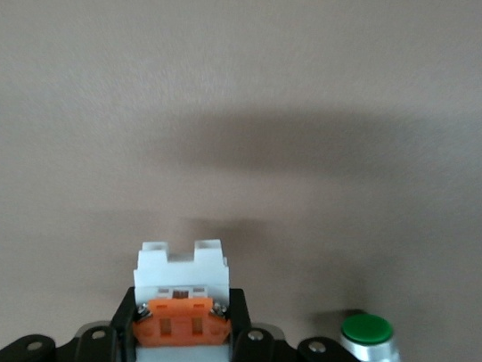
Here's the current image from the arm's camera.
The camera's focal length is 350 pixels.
Wider than 1.4 centimetres? I mean the green cap.
Options: No | Yes
Yes

